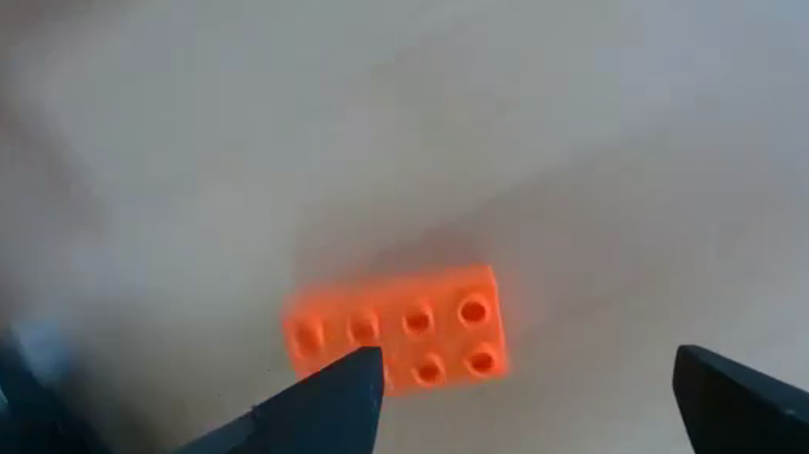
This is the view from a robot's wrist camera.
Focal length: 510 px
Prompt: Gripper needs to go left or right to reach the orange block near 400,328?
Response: Left.

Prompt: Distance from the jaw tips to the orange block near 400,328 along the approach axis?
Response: 41 mm.

